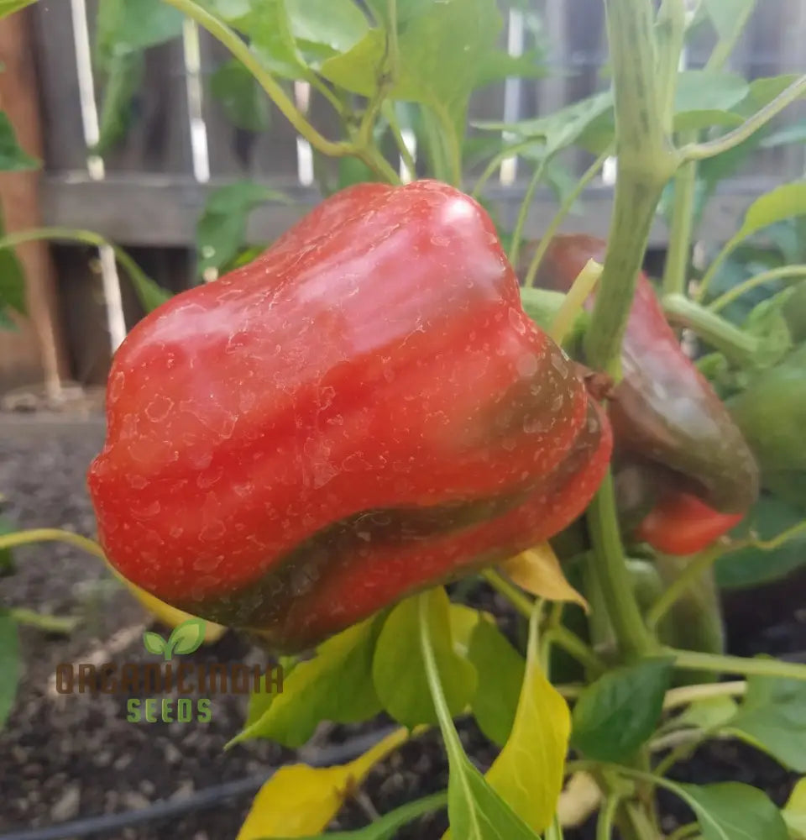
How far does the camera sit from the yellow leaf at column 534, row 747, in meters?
around 0.281 m
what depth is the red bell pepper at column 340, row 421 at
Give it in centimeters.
around 25.3 cm
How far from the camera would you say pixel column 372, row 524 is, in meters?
around 0.272 m
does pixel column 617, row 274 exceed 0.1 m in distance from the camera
yes
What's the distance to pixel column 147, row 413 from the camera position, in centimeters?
around 25.4 cm
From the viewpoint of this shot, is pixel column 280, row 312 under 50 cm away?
yes
